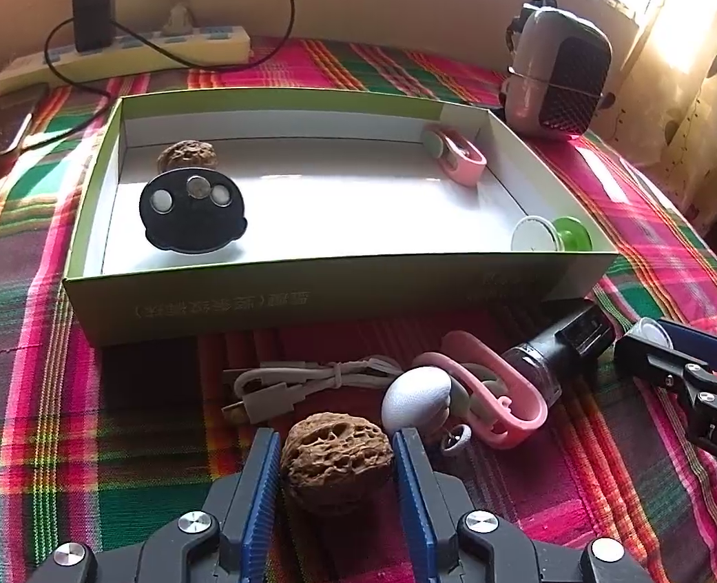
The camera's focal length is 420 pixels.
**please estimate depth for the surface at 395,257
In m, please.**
0.143 m

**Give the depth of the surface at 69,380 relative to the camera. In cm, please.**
12.1 cm

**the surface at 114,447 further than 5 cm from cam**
yes

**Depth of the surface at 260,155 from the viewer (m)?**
0.231 m

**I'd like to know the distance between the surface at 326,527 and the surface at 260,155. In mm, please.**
196 mm

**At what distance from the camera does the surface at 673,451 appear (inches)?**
6.1 in

